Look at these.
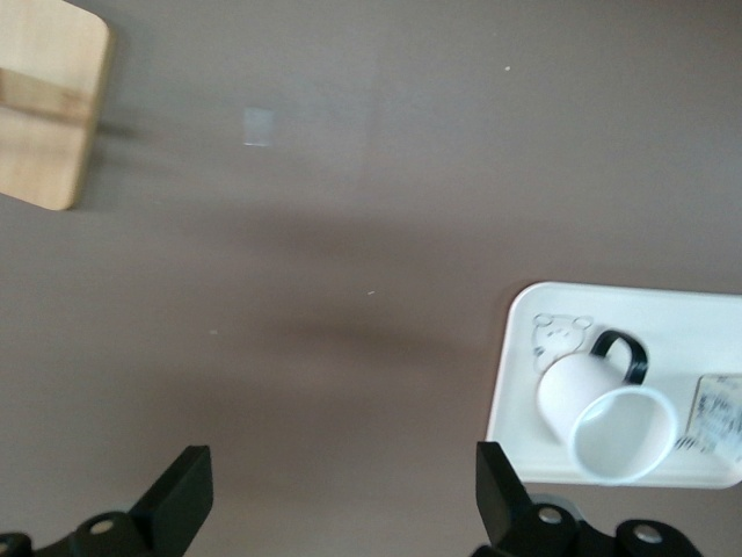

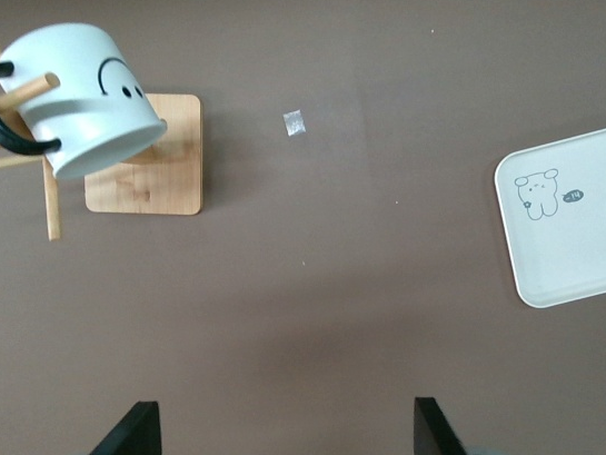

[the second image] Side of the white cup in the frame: left.
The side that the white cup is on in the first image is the right.
